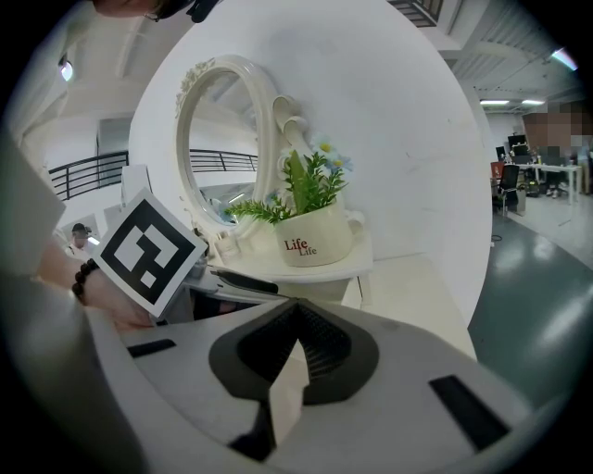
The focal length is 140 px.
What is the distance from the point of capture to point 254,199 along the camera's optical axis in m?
0.338

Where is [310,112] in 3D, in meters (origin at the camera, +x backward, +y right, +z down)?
(-0.253, 0.027, -0.268)

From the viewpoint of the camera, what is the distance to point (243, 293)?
0.389 feet

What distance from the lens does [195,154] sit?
3.697m

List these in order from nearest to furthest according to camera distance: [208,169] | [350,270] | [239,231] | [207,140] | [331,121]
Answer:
[350,270], [331,121], [239,231], [207,140], [208,169]

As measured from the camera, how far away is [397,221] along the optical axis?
260 mm

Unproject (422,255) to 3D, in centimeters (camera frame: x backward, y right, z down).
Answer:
(-25.2, 27.7, 5.2)

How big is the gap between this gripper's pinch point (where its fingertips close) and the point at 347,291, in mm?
84

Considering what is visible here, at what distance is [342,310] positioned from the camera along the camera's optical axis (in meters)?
0.084

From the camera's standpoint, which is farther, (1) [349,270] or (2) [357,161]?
(2) [357,161]

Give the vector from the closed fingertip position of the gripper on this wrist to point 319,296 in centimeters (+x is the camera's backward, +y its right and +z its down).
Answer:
(-12.0, 4.2, 5.6)

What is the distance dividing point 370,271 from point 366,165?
0.213 meters

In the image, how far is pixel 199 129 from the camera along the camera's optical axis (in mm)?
3274

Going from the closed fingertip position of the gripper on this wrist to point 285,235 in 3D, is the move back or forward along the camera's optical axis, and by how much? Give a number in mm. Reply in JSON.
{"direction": "forward", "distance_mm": 103}

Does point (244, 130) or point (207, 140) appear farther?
point (244, 130)

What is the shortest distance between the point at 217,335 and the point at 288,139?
31.9 cm

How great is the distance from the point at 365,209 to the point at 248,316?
0.944ft

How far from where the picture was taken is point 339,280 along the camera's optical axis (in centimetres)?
19.7

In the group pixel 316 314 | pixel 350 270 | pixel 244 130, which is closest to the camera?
pixel 316 314

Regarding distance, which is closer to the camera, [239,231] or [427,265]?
[427,265]

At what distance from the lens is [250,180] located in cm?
564.8

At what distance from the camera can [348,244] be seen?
20.2 cm

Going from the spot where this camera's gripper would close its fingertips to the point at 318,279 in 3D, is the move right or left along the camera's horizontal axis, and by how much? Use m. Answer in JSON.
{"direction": "right", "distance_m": 0.033}

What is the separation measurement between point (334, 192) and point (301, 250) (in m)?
0.095

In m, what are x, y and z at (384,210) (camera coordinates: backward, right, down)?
(-0.264, 0.180, -0.047)

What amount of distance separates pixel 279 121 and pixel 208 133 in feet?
17.733

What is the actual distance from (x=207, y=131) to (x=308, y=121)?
5419mm
